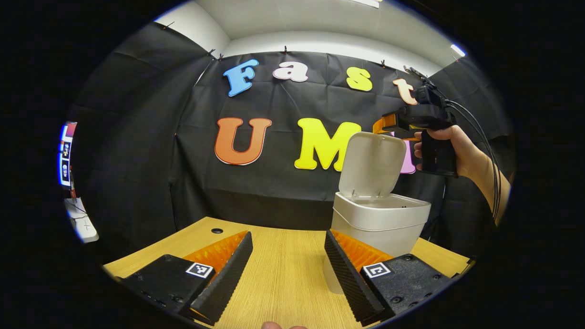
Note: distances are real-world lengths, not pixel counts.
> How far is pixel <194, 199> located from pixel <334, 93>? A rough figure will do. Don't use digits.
one hundred seven centimetres
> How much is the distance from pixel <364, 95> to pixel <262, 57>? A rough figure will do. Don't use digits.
seventy-seven centimetres
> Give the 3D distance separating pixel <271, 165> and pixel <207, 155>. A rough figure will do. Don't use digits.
thirty-six centimetres
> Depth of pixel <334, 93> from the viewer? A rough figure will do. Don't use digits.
eighty-one centimetres
